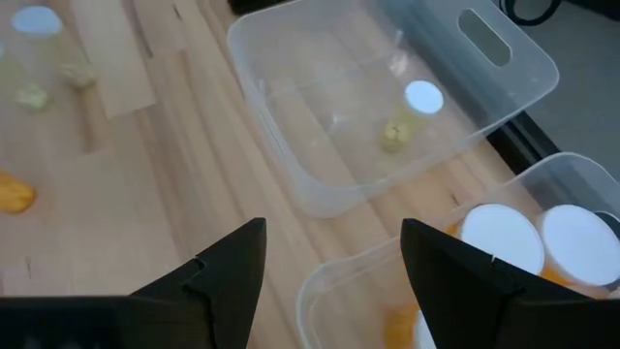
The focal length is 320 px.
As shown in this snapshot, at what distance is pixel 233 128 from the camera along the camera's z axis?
0.872 feet

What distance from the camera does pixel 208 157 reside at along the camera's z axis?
0.253m

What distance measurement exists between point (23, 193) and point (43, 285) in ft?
0.220

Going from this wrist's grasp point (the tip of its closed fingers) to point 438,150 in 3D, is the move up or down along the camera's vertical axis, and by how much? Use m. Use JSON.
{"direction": "up", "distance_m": 0.041}

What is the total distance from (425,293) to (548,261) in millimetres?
128

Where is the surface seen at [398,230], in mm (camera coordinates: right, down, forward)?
(69, 41, 241)

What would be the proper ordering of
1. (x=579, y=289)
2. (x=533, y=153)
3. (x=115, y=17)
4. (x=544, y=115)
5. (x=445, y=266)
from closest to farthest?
1. (x=445, y=266)
2. (x=579, y=289)
3. (x=533, y=153)
4. (x=115, y=17)
5. (x=544, y=115)

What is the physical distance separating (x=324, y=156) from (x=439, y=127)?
11.1 centimetres

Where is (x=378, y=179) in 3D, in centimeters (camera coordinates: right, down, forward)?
(5.7, 0.3, 25.7)

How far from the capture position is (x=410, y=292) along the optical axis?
0.223 metres

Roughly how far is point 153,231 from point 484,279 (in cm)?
21.9

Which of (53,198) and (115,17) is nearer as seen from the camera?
(53,198)

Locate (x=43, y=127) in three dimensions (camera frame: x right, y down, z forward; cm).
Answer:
(-21.5, -4.0, 25.2)

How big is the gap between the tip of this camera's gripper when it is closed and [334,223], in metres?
0.131

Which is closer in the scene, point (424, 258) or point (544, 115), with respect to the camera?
point (424, 258)

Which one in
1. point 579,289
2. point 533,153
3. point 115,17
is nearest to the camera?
point 579,289

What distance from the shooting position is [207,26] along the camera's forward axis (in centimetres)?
31.2

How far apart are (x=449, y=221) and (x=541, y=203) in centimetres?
8.0

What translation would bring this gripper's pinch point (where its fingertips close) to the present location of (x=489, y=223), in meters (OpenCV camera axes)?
(0.090, 0.007, 0.064)

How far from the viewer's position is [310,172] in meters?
0.255

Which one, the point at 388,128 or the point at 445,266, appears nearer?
the point at 445,266

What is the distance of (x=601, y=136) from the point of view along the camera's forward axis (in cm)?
132.8

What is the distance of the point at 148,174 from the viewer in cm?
24.2

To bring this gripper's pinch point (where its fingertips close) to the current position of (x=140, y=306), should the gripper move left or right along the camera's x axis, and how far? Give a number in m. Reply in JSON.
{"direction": "left", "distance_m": 0.031}

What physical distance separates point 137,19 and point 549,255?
386 mm

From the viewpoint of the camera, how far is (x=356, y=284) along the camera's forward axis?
0.725ft

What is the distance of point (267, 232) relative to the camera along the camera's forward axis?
23.2 centimetres
